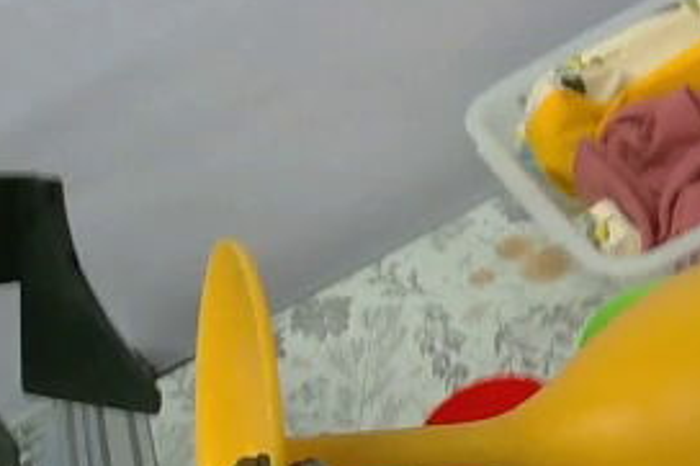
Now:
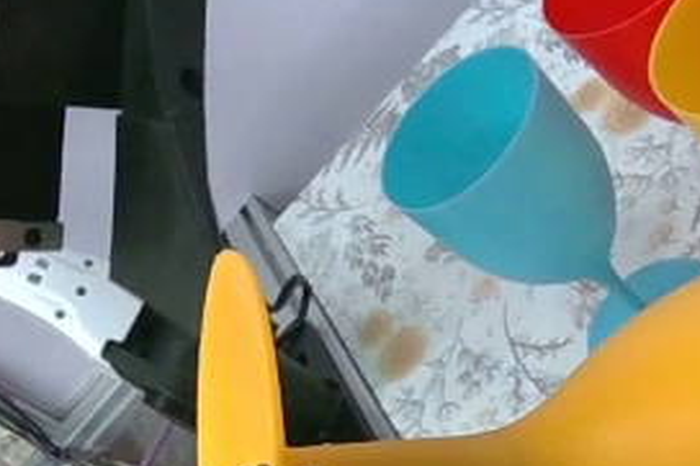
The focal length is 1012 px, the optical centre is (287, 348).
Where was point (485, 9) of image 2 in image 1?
[382, 275]
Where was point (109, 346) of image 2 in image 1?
out of view
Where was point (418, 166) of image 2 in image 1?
out of view
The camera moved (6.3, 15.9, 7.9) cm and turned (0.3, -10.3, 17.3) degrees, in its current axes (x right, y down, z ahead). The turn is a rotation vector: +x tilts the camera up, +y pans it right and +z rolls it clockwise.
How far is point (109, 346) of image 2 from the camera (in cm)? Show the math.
In image 1: out of view, so can't triangulate
Depth by eye ≈ 57.0 cm
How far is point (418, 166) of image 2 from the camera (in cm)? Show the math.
In image 1: out of view, so can't triangulate
Depth by eye ≈ 45.3 cm
